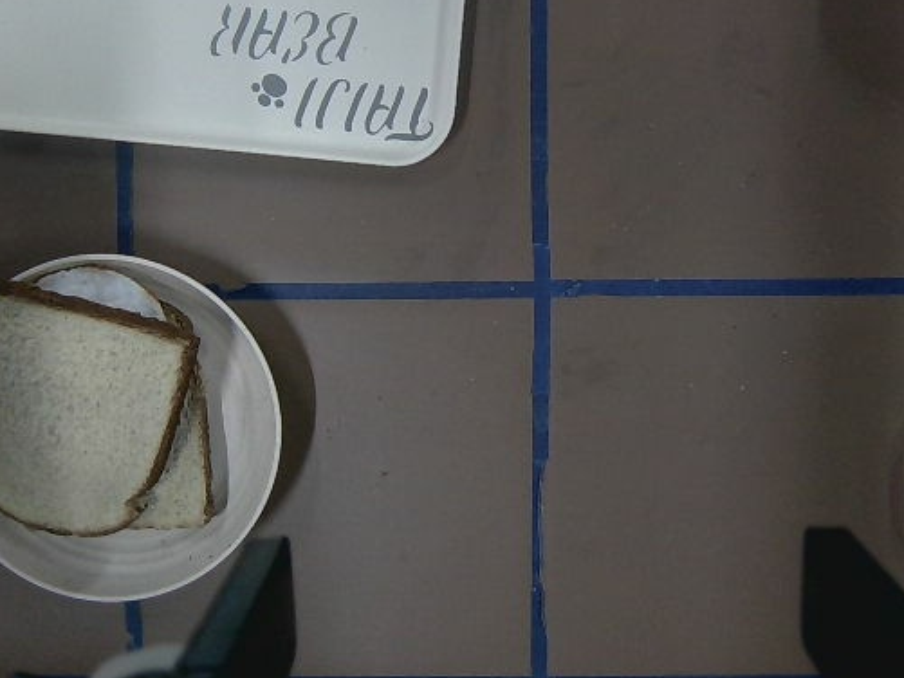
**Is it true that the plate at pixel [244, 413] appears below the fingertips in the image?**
No

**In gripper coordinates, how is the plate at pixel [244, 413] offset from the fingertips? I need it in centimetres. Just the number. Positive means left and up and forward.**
(15, -7, 32)

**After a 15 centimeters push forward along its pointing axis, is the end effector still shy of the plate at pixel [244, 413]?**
Yes

